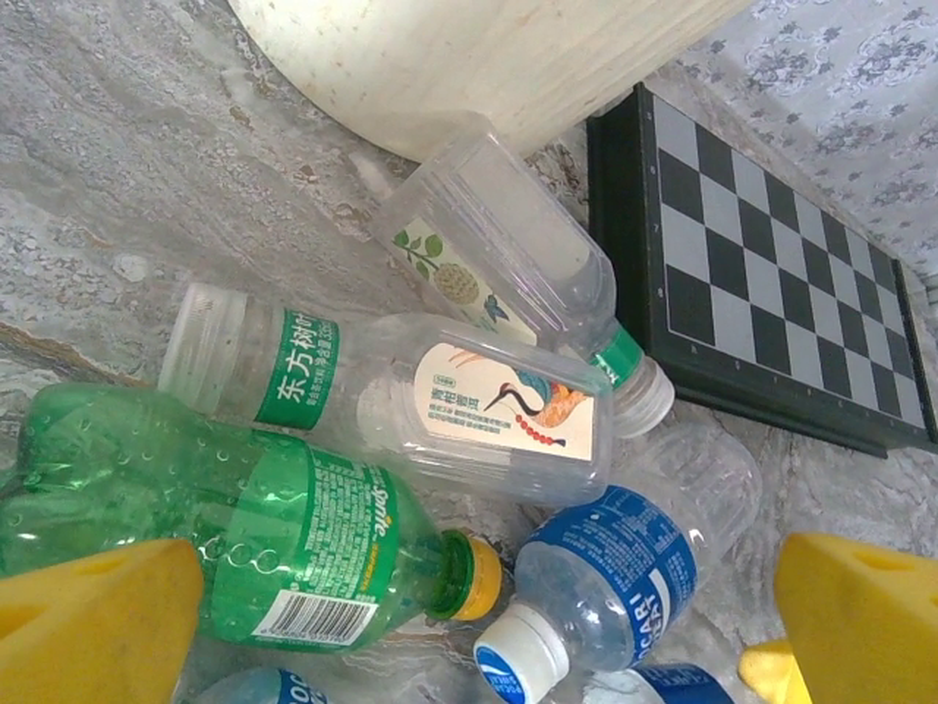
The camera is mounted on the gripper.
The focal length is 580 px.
(1) Which way must you shift to be aligned with the smooth cream bin at x=441, y=60: left or right? Tell me briefly.
Solution: Left.
(2) Along the approach vector, what's the offset from the TCP to the smooth cream bin at x=441, y=60? Answer in a sentence.
Solution: I'd say 180 mm.
(3) The smooth cream bin at x=441, y=60: does the gripper go up or down in its camera picture to point straight at it? Answer in a sentence.
Solution: It has to go up to point at the smooth cream bin at x=441, y=60.
